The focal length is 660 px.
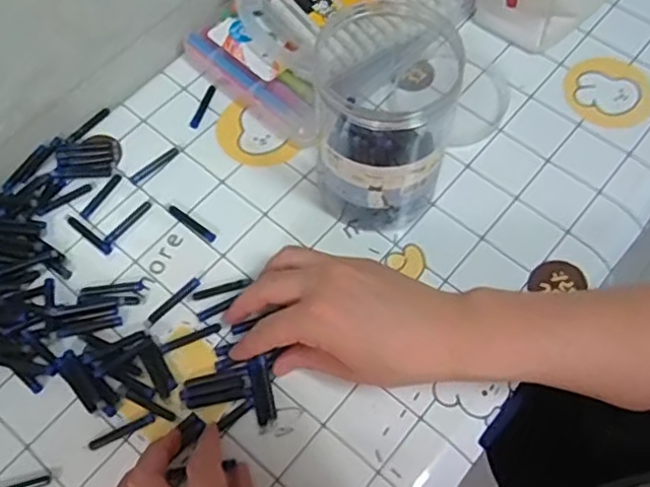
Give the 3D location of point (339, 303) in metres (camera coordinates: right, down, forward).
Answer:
(0.009, 0.038, 0.411)

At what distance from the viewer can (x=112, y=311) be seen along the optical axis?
0.50 metres

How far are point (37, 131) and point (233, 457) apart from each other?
31.2 centimetres

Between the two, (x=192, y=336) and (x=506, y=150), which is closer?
(x=192, y=336)

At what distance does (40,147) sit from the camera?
1.817 feet

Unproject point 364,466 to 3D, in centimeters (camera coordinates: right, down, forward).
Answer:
(2.7, 15.3, 45.0)

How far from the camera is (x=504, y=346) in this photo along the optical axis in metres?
0.40

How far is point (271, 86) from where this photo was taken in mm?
574

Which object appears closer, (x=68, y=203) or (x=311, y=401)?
(x=311, y=401)

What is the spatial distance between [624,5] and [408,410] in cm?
47.1

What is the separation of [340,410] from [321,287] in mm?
103

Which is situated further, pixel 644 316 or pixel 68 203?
pixel 68 203

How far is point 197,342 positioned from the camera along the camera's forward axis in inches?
19.20

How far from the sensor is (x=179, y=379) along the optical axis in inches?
18.70

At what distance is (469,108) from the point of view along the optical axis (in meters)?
0.59

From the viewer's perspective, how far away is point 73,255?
52.4 cm

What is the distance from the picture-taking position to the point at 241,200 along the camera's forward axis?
0.55 m

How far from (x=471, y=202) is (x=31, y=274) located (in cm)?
35.8

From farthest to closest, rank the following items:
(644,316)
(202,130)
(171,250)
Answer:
(202,130) > (171,250) > (644,316)

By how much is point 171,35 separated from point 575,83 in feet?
1.23

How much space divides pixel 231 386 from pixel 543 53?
0.42 metres

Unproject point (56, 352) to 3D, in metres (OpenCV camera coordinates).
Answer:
(-0.197, 0.080, 0.481)

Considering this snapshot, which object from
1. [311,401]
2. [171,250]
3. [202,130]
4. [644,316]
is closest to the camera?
[644,316]
